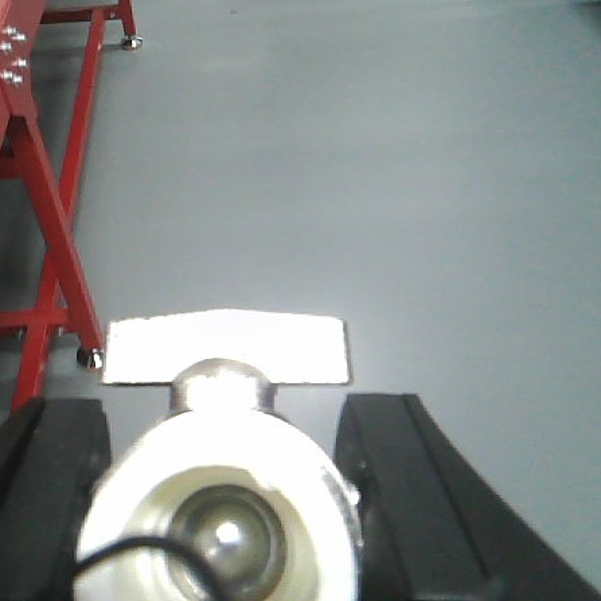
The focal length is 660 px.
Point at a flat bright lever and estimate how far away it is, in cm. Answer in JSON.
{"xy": [227, 346], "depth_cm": 23.5}
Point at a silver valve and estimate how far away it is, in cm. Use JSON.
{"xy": [221, 487], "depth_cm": 11.6}
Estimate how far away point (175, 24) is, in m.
2.388
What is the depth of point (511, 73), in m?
2.084
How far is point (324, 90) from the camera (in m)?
2.076
